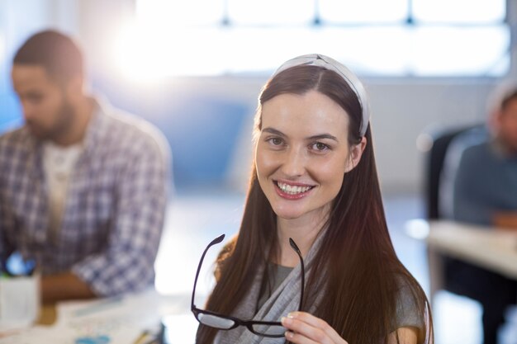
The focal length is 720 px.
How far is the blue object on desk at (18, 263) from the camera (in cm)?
229.9
